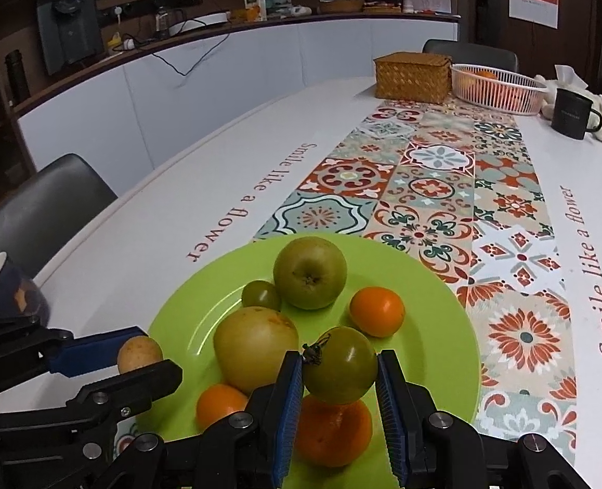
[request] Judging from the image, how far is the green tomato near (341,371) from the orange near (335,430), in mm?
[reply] 44 mm
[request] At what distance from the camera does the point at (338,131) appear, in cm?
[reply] 50.9 cm
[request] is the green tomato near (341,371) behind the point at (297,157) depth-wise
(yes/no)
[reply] No
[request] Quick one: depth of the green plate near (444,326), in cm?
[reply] 17.9 cm
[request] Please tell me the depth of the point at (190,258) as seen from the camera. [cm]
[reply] 30.2 cm
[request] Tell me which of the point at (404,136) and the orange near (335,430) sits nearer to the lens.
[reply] The orange near (335,430)
